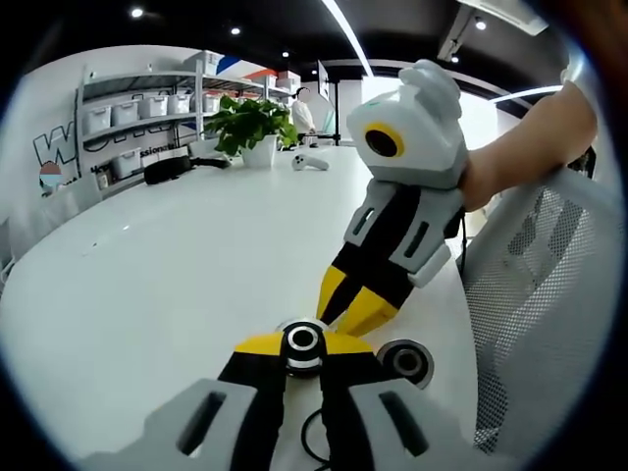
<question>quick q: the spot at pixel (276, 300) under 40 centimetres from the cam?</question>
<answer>Yes</answer>
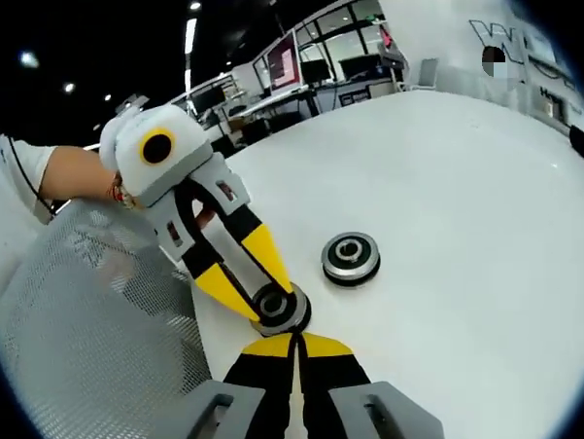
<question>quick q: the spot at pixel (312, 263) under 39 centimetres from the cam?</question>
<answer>Yes</answer>
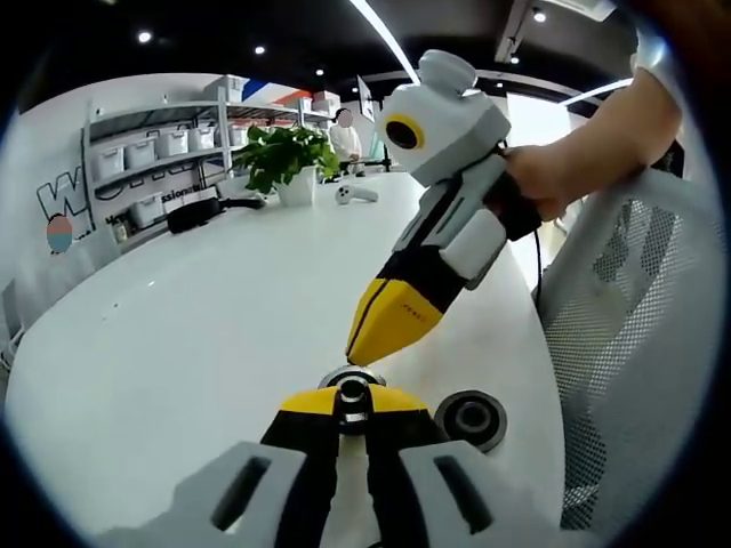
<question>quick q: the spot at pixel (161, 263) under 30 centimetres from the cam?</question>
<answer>No</answer>
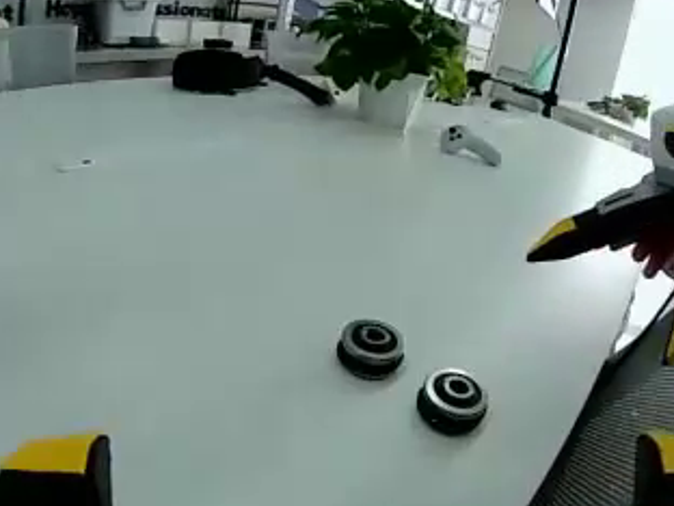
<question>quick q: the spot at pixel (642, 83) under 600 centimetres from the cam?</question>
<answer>Yes</answer>
